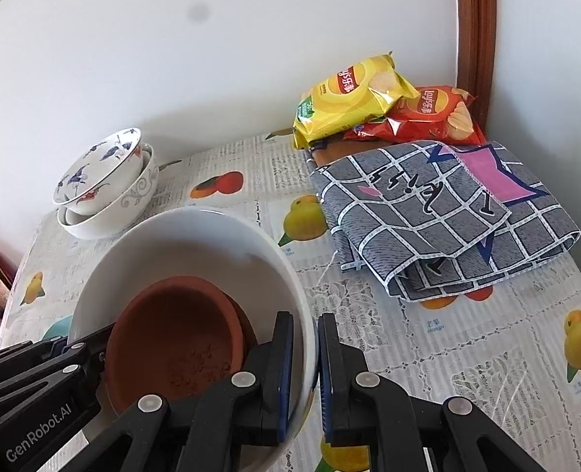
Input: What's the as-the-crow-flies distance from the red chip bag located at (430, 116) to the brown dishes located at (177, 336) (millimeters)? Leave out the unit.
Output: 383
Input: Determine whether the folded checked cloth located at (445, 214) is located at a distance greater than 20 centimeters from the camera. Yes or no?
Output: yes
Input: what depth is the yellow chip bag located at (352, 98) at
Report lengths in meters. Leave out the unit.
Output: 0.359
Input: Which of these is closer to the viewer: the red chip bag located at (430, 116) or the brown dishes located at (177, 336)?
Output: brown dishes
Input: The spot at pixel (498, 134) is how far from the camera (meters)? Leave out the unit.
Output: 0.463
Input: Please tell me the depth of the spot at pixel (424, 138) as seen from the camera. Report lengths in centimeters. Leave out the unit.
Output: 36.0
